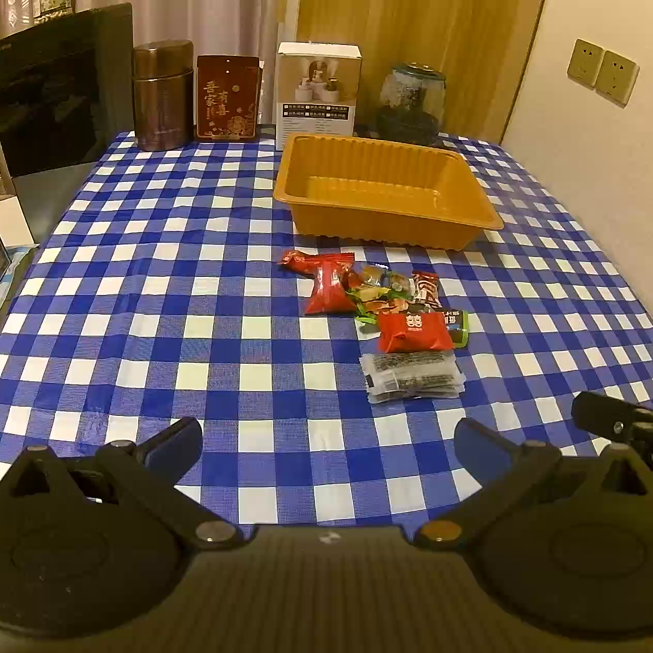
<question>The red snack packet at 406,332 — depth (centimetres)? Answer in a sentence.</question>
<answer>From where the picture was taken, the red snack packet at 406,332 is about 33.9 centimetres away.</answer>
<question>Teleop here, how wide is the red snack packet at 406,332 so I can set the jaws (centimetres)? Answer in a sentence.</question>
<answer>The red snack packet at 406,332 measures 3.4 centimetres across.</answer>
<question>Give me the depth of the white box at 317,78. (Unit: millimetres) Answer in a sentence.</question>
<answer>Looking through the camera, the white box at 317,78 is about 531 millimetres away.</answer>
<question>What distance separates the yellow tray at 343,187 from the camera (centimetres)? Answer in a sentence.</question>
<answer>Relative to the camera, the yellow tray at 343,187 sits at a depth of 55.9 centimetres.</answer>
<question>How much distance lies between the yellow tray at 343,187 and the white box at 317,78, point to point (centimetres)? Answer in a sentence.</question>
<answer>Going straight from the yellow tray at 343,187 to the white box at 317,78 covers 19.7 centimetres.</answer>
